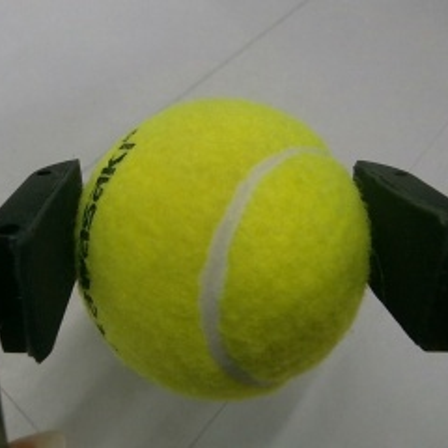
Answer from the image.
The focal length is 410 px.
Looking through the camera, the tennis ball is about 6.0cm away.
The tennis ball is roughly 5.3cm across.
